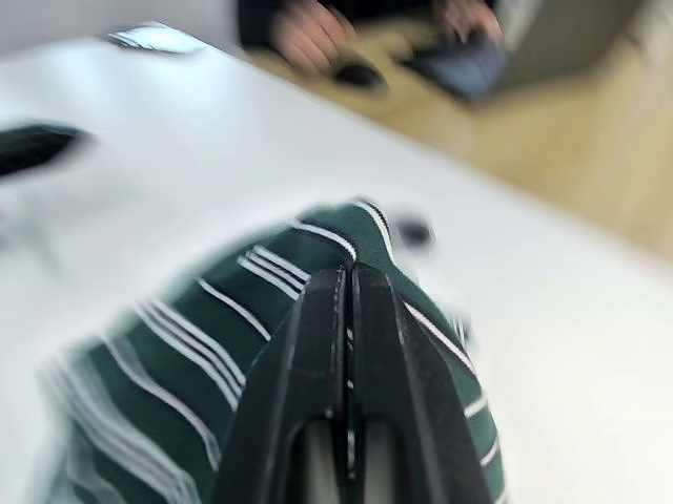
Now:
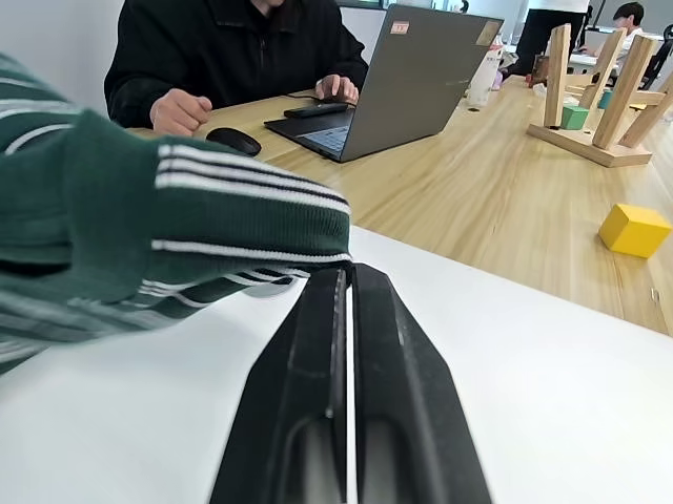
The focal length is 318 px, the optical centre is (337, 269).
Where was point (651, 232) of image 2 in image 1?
out of view
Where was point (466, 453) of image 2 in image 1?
on the gripper
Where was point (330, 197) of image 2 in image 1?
moved
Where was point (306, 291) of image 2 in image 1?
on the gripper
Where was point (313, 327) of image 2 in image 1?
on the gripper
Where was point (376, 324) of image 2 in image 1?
on the gripper
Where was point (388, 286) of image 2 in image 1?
on the gripper
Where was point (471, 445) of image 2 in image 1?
on the gripper
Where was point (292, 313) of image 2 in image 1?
on the gripper
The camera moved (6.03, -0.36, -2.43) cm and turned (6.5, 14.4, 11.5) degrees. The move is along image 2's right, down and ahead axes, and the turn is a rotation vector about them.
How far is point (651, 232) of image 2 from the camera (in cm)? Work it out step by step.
Match in image 1: out of view, so can't triangulate
Estimated depth ≈ 34.8 cm
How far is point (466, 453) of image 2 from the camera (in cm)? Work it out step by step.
Match in image 1: it moves with the camera, so can't triangulate
Estimated depth ≈ 5.0 cm
